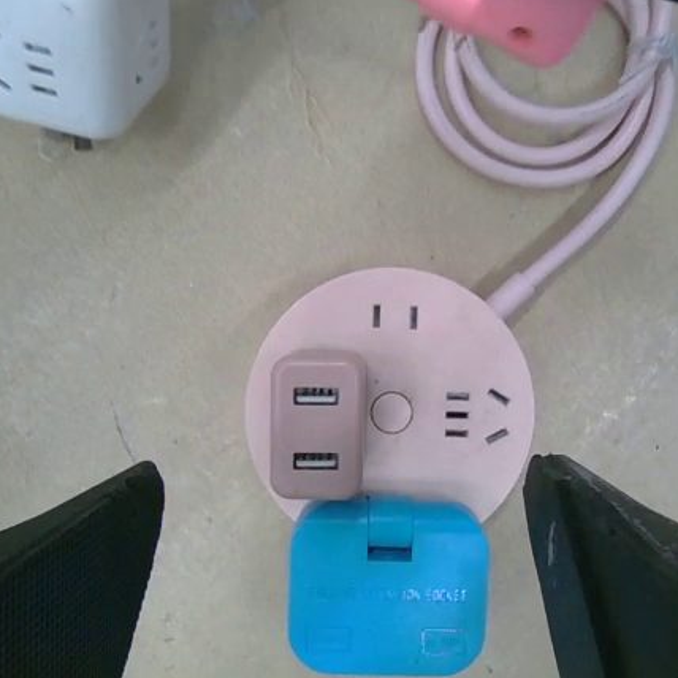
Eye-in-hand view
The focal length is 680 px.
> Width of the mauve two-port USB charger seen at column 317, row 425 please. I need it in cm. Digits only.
2.6
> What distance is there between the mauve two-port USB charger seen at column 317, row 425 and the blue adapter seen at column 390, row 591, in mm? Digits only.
67
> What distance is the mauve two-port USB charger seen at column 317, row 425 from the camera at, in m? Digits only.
0.187
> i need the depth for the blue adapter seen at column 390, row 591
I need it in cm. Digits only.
21.8
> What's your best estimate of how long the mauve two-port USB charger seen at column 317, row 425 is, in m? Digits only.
0.041
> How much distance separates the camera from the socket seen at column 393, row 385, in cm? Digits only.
23.3
